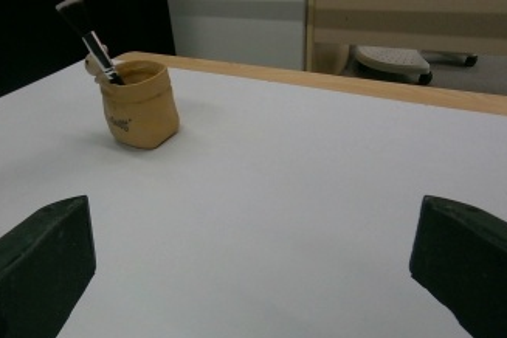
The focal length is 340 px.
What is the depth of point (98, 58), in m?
0.328
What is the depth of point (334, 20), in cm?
138.4
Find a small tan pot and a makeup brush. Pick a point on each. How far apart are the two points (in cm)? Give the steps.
Small tan pot: at (140, 112), depth ≈ 34.9 cm
Makeup brush: at (78, 17), depth ≈ 30.7 cm
Difference in the image plane ≈ 9.1 cm
Depth difference = 34.9 - 30.7 = 4.2 cm
Total distance = √(difference in the image plane² + depth difference²) = √(9.1² + 4.2²) = 10.0 cm
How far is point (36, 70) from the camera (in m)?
1.080
